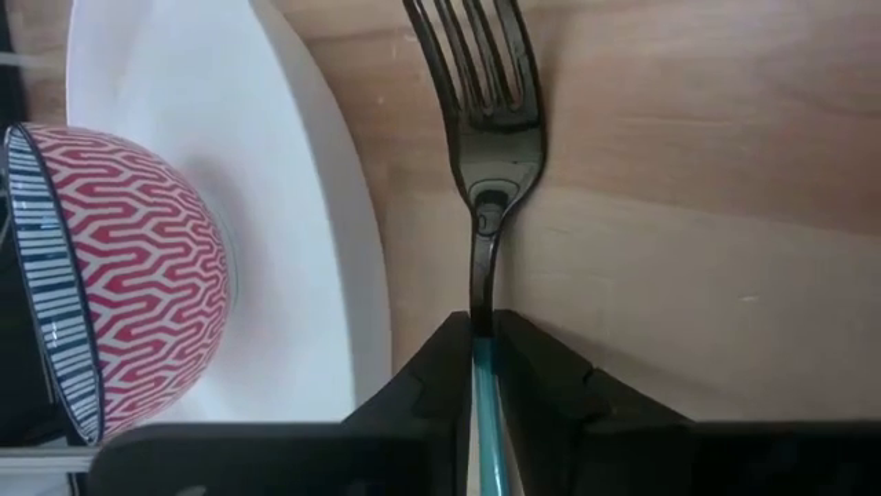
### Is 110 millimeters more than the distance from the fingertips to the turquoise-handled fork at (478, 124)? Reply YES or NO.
YES

